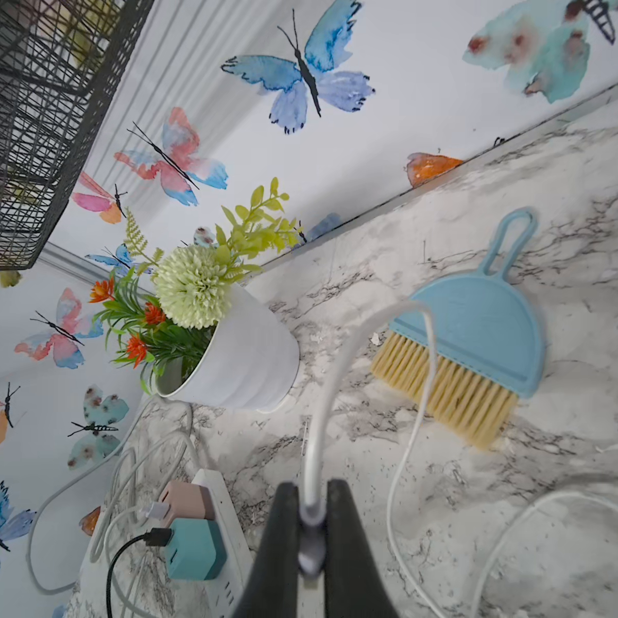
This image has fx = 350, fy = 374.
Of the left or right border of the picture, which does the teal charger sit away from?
right
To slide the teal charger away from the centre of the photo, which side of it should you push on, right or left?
right
